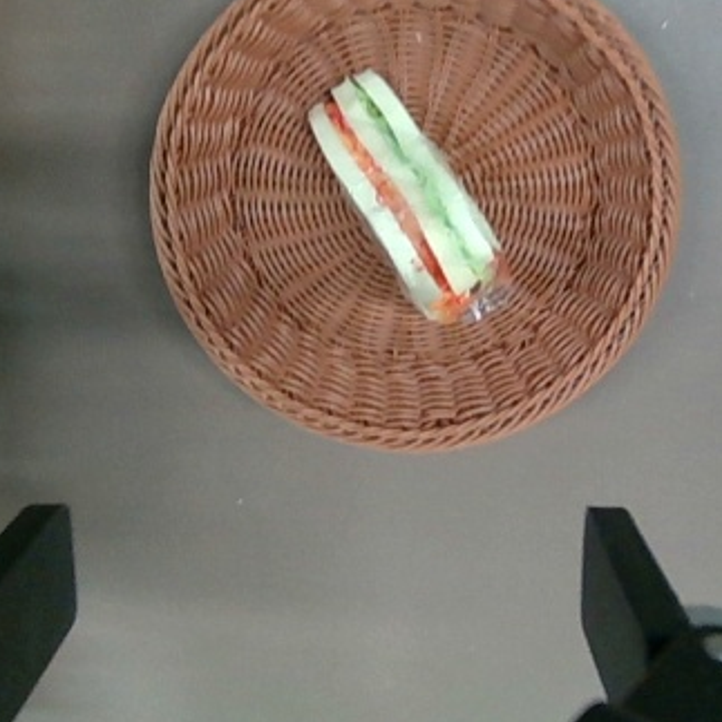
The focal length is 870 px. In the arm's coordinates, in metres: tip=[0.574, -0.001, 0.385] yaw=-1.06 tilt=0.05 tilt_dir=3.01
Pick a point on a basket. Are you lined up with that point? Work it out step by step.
Basket: pixel (510, 63)
Going straight down, the gripper lands at: (390, 216)
Offset right in the image ~ 0.070 m
Offset up in the image ~ 0.084 m
Image right, in the arm's axes = (cos(yaw), sin(yaw)) = (cos(-1.06), sin(-1.06)) = (0.489, -0.872)
Image up, in the arm's axes = (-sin(yaw), cos(yaw)) = (0.872, 0.489)
Move = offset right * image right + offset up * image up = 0.070 * (0.489, -0.872) + 0.084 * (0.872, 0.489) = (0.107, -0.020) m
Goal = tip + move = (0.574, -0.001) + (0.107, -0.020) = (0.681, -0.021) m
Length of the move = sqrt(0.107**2 + (-0.020)**2) = 0.109 m
Lined up (within 0.02 m)? 0.109 >= 0.02, so no
